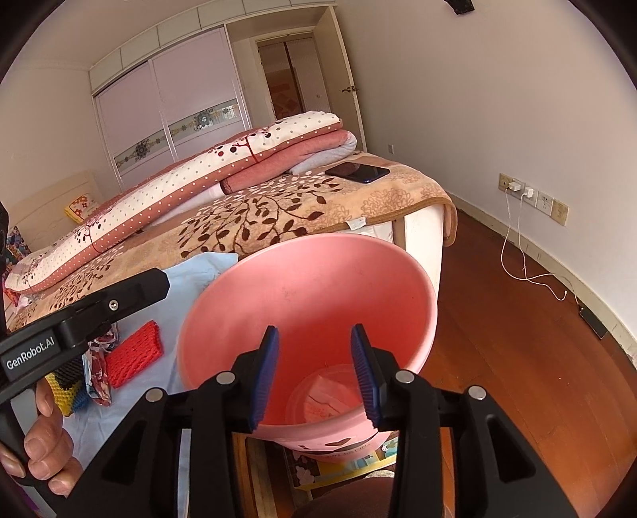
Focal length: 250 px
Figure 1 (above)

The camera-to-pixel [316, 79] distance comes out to 269 cm.
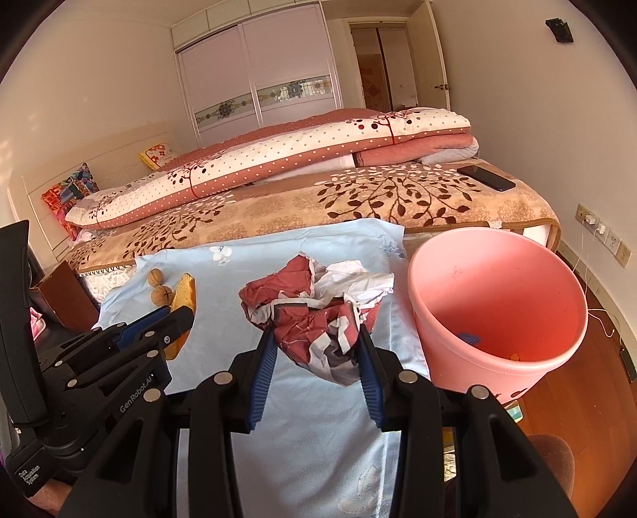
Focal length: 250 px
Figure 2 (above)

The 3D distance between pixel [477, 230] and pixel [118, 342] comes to 40 cm.
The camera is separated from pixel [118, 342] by 12 cm.
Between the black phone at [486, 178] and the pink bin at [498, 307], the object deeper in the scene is the black phone.
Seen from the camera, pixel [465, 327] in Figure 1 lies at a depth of 67 cm.
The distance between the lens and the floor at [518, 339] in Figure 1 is 56 cm.
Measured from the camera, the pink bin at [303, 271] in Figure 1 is 30 cm away.
